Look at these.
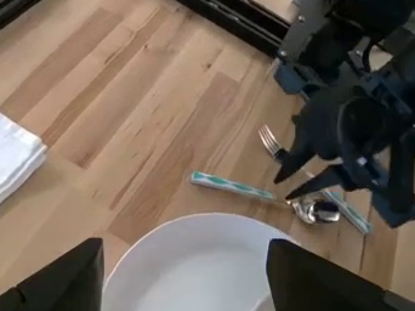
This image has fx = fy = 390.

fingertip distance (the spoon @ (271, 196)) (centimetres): 37.0
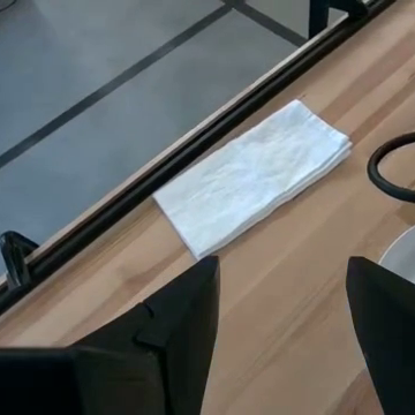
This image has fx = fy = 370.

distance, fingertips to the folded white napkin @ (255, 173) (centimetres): 36.8
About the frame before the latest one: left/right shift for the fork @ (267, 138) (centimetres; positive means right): 12.9
